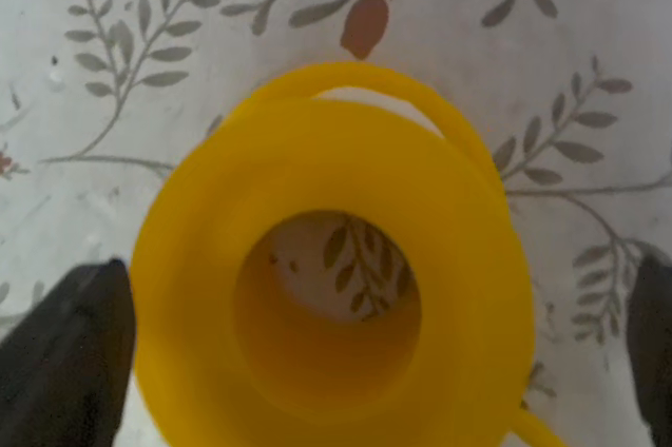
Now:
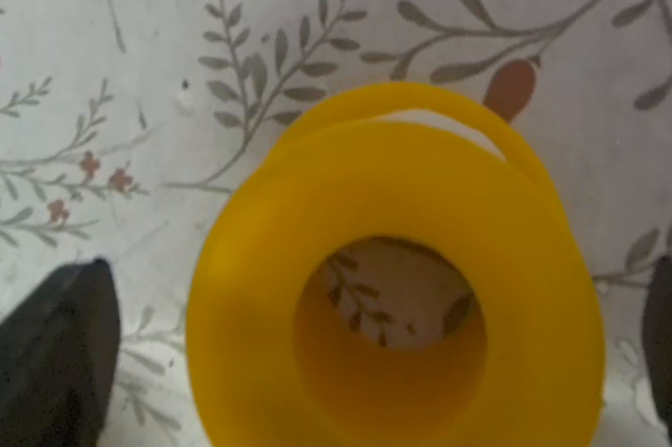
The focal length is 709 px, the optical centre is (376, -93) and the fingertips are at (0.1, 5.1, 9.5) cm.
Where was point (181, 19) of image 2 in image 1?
out of view
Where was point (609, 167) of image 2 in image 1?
[464, 84]
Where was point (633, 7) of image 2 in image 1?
out of view
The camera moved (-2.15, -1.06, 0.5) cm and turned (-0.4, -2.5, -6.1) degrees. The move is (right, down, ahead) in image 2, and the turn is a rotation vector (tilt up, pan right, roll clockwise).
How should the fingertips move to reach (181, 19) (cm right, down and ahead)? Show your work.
Match in image 1: out of view, so can't triangulate
Depth ≈ 12.9 cm
Right of the camera = (x − centre x) × depth / focal length = (181 − 376) × 12.9 / 709 = -3.5 cm
Down from the camera = (y − centre y) × depth / focal length = (19 − (-93)) × 12.9 / 709 = 2.0 cm
Offset = (right, down, depth) − fingertips = (-3.5, 2.0, 12.9) − (0.1, 5.1, 9.5) = (-3.6, -3.1, 3.4) cm
Would closing now pinch that exact spot? no
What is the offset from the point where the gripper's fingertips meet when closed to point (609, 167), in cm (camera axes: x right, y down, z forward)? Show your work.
Match in image 1: (464, 84)
Lens distortion: small
Without the rotation = (464, 84) rotated by (0.4, 2.5, 6.1) degrees = (476, 90)
Parallax in x = 476 − 609 = -133 px
Pixels from centre = 476 − 376 = 100 px
Depth = (focal length × move right − pixels from centre × move ahead) / parallax = (709 × (-2.15) − 100 × 0.5) / (-133) = (-1524.35 − 50) / (-133) = -1574.35 / (-133) = 11.8 cm
Right of the camera ≈ 3.9 cm
Down from the camera ≈ 4.0 cm
Offset = (right, down, depth) − fingertips = (3.9, 4.0, 11.8) − (0.1, 5.1, 9.5) = (3.8, -1.1, 2.3) cm
Would closing now pinch that exact spot? no
